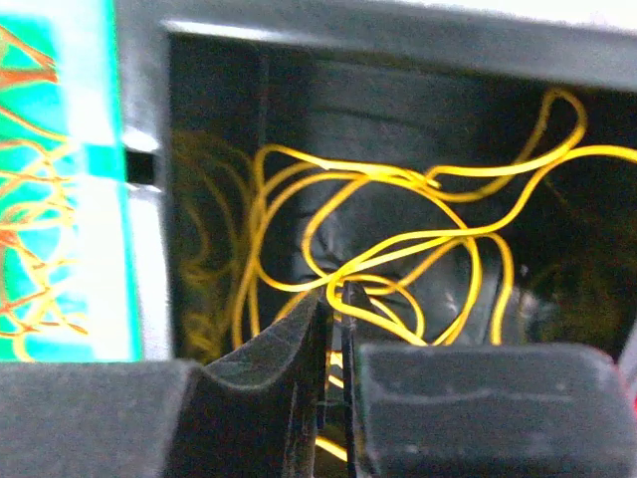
### From the camera's point of view, which is nearer: the spot at pixel column 420, row 155 or the spot at pixel column 325, row 310?
The spot at pixel column 325, row 310.

### Which would the camera see as farther away: the spot at pixel column 393, row 48 or the spot at pixel column 340, row 250?
The spot at pixel column 340, row 250.

### does the spot at pixel column 454, row 201 sit closer to the lens than the spot at pixel column 564, row 82 does
Reply YES or NO.
NO.

### What's the camera's distance to the spot at pixel column 292, row 368, in mm?
75 mm.

### Q: distance between the spot at pixel column 393, row 48 and the spot at pixel column 454, row 201, in mm?
93 mm.

### what is distance between the spot at pixel column 340, row 250 and the spot at pixel column 564, row 82
Answer in mm.
108 mm.

